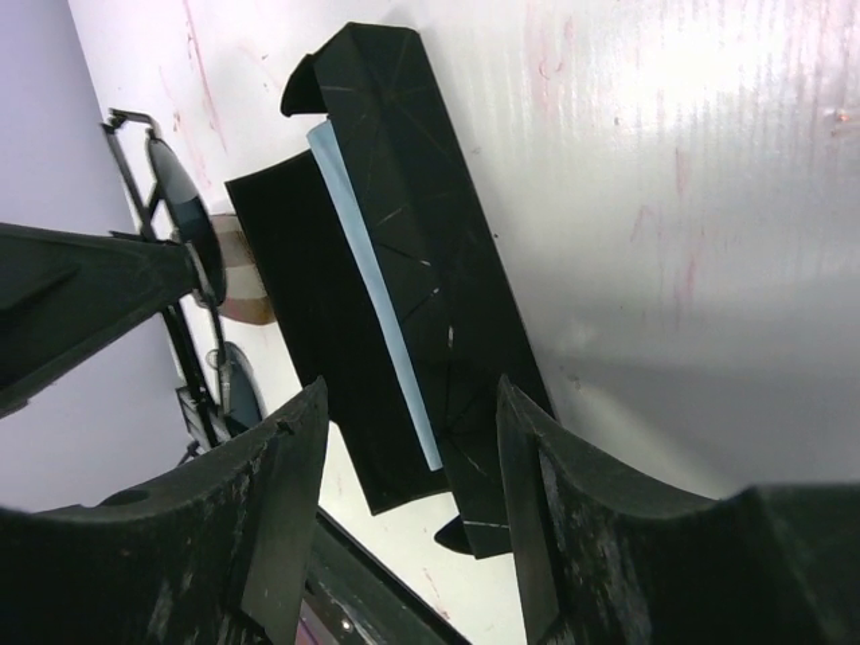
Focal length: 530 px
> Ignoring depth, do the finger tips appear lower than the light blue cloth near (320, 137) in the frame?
Yes
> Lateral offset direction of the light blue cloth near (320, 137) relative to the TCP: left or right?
Left
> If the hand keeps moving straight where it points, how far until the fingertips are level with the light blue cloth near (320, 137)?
78 millimetres
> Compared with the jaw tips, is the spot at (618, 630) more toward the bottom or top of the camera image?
Bottom
